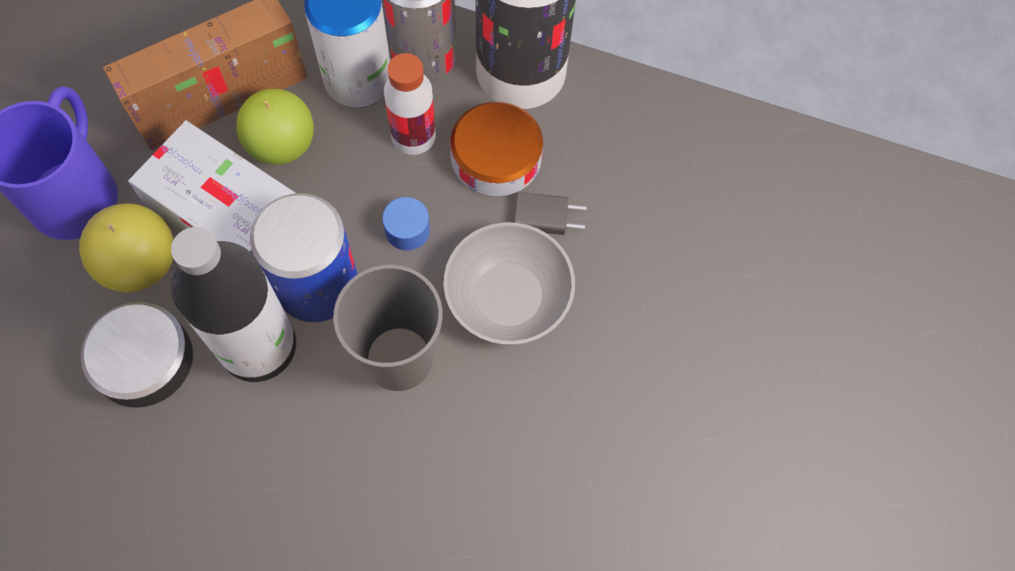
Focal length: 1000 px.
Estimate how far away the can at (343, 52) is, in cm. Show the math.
Real size ≈ 6.3 cm
Opposite edges: (316, 56), (387, 46)
Size in pixels = √((387 - 316)² + (56 - 46)²) = 72 px
Distance from the camera = focal length · real size / size in pixels = 1000 · 6.3 / 72 = 87.5 cm
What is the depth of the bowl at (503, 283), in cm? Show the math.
Real size ≈ 11.3 cm
Opposite edges: (444, 283), (574, 283)
Size in pixels = 574 - 444 = 130 px
Distance from the camera = focal length · real size / size in pixels = 1000 · 11.3 / 130 = 86.9 cm
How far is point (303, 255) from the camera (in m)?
0.78
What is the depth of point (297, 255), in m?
0.78
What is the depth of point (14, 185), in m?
0.81
